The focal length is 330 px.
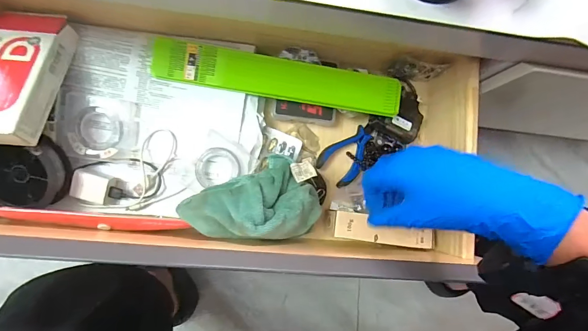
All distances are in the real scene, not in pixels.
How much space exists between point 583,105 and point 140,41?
913 millimetres

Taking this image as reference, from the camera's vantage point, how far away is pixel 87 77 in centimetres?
38.6

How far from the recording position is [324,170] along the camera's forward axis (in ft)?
1.475

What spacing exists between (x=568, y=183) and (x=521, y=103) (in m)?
0.220

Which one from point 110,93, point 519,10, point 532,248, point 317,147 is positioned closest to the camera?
point 532,248

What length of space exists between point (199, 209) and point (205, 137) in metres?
0.105

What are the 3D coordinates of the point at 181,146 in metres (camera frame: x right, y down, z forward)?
(-0.136, -0.023, 0.398)

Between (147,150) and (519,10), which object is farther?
(147,150)

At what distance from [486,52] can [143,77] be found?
0.411 metres

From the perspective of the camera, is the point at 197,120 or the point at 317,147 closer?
the point at 197,120

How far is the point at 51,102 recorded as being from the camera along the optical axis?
13.86 inches

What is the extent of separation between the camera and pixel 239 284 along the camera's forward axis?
0.653 meters

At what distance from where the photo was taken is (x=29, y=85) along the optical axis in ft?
1.081

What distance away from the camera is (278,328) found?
65.5 cm

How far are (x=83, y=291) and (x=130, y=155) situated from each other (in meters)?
0.163

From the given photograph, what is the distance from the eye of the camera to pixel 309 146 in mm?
452

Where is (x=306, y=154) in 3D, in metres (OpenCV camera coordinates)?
(0.017, -0.016, 0.451)

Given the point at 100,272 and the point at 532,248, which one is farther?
the point at 100,272

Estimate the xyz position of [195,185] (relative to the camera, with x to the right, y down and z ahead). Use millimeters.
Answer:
(-118, 24, 394)

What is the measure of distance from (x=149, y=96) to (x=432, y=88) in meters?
0.380

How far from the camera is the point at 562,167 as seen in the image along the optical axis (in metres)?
0.793

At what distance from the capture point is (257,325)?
2.129 feet

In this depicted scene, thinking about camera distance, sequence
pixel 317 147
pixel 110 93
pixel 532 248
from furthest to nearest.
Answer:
pixel 317 147, pixel 110 93, pixel 532 248
